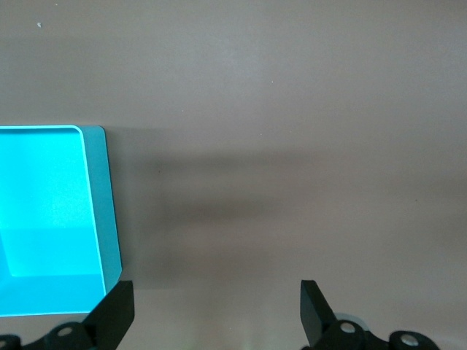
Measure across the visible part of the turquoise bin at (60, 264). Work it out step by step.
Physical span ≈ 32.7 cm
Opposite edges: (60, 125), (60, 313)
Span in the image = 313 - 125 = 188 px
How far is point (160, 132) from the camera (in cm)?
50.3
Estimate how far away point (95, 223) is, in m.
0.454
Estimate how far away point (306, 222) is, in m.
0.565
